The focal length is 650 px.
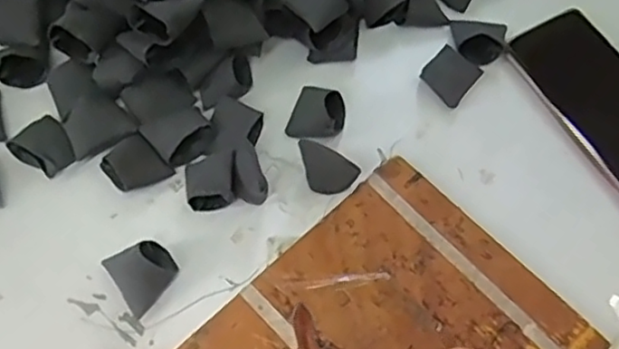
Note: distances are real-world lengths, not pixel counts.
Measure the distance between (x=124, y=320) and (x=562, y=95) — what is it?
383 millimetres

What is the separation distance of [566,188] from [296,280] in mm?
201

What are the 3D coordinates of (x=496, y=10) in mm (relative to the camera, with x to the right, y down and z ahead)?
(154, -135, 531)

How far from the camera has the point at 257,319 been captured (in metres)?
0.391

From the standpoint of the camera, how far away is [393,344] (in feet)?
1.259

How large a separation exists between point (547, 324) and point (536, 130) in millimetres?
142

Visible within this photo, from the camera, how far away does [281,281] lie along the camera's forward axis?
0.401 metres

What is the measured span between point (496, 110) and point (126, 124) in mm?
261

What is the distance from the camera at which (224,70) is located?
1.515 ft

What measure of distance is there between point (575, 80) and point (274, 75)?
0.804 feet

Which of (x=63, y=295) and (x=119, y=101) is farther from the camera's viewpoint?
(x=119, y=101)

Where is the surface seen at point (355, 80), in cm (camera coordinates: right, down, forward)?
(3.4, -6.9, 47.9)

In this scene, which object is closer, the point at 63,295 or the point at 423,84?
the point at 63,295

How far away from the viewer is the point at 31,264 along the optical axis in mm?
424

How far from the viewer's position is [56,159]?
440 millimetres

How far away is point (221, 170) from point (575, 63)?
0.300 meters

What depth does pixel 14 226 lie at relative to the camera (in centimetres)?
43.4

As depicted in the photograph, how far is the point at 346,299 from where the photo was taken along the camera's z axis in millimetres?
396

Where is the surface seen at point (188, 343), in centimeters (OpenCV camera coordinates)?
(-7.0, 9.8, 38.5)

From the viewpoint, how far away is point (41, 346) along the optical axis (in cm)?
40.0

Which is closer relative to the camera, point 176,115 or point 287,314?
point 287,314
